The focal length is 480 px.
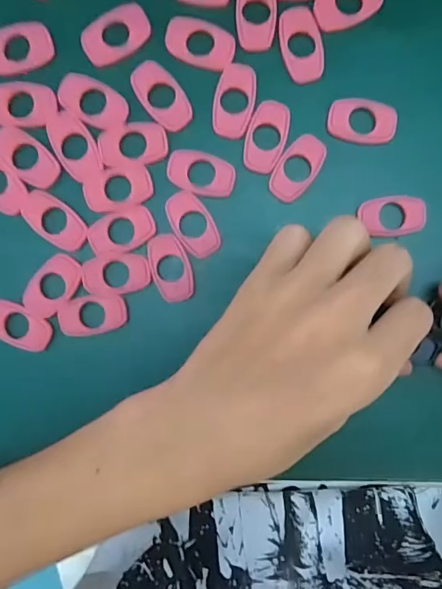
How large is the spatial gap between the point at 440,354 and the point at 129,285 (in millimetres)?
155

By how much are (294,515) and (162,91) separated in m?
0.287

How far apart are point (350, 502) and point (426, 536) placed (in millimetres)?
56

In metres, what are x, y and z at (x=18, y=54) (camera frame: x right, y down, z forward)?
(-0.093, -0.110, 0.238)

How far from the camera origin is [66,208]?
238mm

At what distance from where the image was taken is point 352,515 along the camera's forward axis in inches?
12.91

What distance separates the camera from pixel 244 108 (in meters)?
0.232

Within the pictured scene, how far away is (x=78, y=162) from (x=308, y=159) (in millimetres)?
109

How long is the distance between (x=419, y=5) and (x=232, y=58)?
0.092 meters

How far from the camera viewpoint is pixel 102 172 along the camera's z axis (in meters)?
0.237

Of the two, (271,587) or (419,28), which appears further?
(271,587)

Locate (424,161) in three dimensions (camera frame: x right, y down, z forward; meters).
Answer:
(0.103, -0.066, 0.239)

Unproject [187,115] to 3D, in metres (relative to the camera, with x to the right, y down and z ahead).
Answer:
(-0.015, -0.083, 0.234)

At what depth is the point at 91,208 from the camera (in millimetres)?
236

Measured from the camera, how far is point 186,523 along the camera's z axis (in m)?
0.353

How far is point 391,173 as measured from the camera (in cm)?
24.1

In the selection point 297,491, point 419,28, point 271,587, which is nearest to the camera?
point 419,28

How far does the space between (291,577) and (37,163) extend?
0.969ft

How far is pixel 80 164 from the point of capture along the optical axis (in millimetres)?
237

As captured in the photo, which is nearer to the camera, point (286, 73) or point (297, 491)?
point (286, 73)

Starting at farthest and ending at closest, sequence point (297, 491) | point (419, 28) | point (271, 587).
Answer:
point (297, 491)
point (271, 587)
point (419, 28)

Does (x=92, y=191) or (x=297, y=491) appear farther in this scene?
(x=297, y=491)

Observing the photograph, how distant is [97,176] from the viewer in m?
0.237
